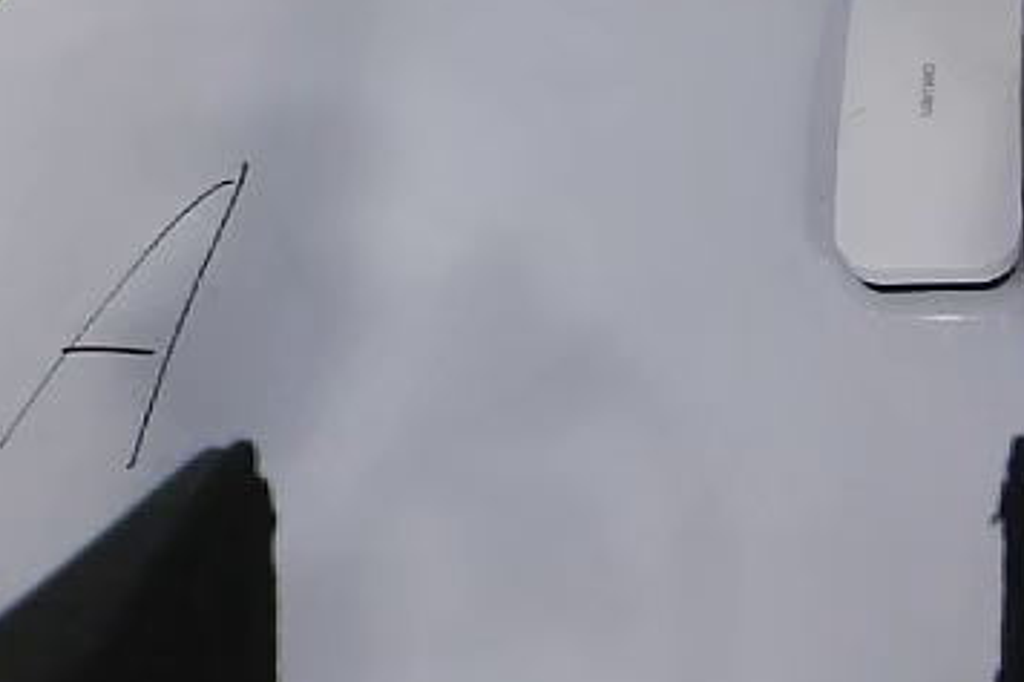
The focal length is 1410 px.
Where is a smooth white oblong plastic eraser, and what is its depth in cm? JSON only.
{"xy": [927, 171], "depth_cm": 48.3}
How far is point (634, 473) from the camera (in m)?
0.472
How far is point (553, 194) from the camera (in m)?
0.546
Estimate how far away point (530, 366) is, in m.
0.505
